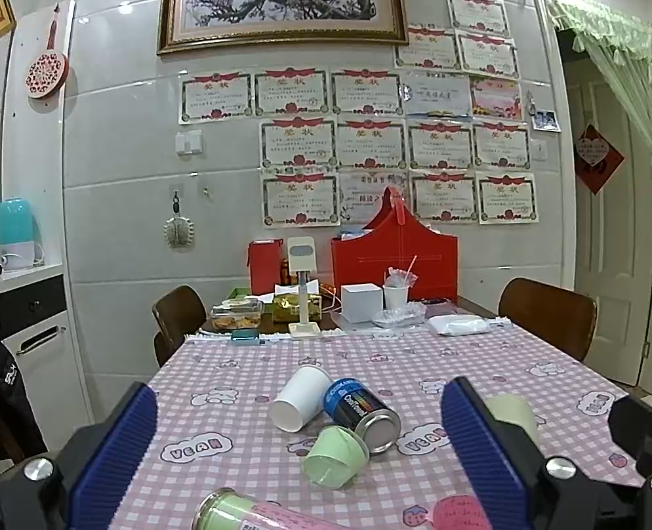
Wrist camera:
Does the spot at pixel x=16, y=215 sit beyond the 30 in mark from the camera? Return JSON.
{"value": true}
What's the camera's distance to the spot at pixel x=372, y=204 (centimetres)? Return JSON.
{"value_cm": 145}
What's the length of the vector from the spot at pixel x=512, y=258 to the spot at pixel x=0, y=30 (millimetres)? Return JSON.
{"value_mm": 2420}
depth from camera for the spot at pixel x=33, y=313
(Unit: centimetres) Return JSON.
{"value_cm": 115}
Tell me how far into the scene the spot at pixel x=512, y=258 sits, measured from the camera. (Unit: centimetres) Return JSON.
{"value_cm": 151}
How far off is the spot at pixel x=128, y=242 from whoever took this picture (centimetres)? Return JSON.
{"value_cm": 141}
